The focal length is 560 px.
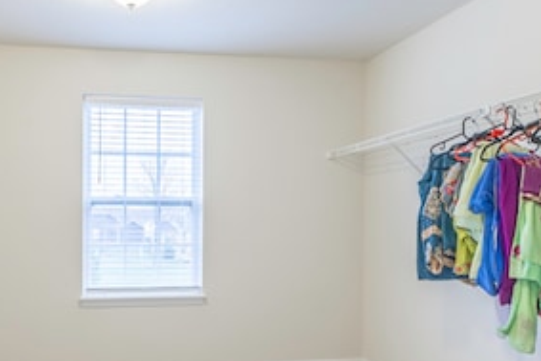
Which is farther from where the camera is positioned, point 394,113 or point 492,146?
point 394,113

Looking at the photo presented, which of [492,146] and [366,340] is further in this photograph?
[366,340]

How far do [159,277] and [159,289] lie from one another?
0.29 ft

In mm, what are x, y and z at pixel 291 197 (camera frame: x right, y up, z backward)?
(134, -148, -4457)

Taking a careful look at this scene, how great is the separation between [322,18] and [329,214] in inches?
60.0

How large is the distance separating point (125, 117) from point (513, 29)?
2.49m

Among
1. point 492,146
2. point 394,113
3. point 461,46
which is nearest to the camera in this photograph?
point 492,146

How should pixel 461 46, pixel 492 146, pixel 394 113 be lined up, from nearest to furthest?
pixel 492 146
pixel 461 46
pixel 394 113

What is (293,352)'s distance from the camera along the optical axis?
4.36 m

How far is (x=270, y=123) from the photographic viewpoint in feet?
14.6

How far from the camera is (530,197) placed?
2.43m

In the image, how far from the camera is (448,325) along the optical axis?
11.8 ft

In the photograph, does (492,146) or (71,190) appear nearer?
(492,146)

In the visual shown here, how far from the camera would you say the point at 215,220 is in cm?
426

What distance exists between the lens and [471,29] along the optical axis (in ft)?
11.7

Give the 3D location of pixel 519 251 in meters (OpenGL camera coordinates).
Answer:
(0.97, -0.30, -2.45)

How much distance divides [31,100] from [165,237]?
1399mm

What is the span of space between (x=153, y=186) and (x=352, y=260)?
5.51 ft

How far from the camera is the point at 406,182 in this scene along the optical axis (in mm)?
4072

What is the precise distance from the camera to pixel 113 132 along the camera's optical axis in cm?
412

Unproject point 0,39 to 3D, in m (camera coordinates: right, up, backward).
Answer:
(-1.86, 0.97, -3.72)

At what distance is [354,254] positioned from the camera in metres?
4.59

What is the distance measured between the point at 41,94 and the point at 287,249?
7.15ft
